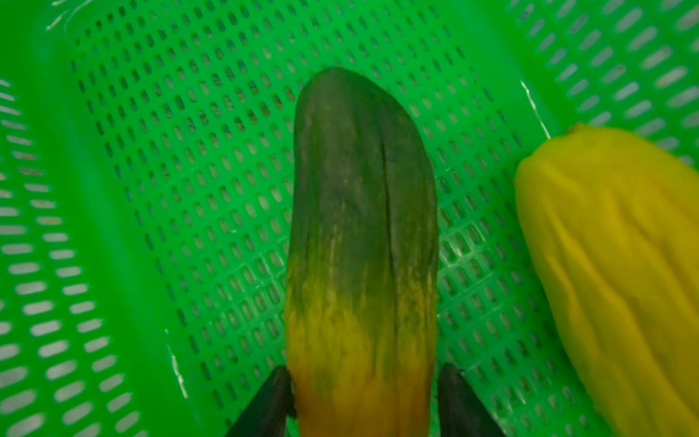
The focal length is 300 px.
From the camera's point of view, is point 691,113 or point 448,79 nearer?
point 691,113

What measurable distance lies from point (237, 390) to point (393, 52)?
16.6 cm

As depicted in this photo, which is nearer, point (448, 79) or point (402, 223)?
point (402, 223)

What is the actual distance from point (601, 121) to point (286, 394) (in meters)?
0.155

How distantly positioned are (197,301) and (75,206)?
0.236ft

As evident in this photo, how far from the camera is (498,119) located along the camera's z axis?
0.144 m

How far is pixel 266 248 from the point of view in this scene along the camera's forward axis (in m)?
0.143

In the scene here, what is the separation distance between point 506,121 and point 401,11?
0.076 m

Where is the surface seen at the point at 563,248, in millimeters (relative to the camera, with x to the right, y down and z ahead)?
(71, 9, 100)

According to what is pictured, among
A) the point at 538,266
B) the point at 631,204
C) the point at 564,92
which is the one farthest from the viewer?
the point at 564,92

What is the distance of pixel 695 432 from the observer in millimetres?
80

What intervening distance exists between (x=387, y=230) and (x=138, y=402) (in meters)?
0.129

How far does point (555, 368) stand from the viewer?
0.432 feet

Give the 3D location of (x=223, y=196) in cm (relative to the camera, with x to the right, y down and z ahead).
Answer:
(-6.1, -1.0, 14.6)

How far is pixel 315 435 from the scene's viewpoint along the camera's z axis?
0.083 m

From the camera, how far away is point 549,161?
0.104 m

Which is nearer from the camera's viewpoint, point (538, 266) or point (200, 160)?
point (538, 266)

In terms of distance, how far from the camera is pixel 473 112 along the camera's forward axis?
0.477 ft

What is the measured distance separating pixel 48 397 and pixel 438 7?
0.226 metres

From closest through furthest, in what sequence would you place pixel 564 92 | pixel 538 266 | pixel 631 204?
1. pixel 631 204
2. pixel 538 266
3. pixel 564 92

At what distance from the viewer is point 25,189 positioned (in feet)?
0.431

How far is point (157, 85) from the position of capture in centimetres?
15.5

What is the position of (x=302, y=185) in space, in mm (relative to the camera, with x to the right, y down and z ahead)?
(-14, -10, 92)
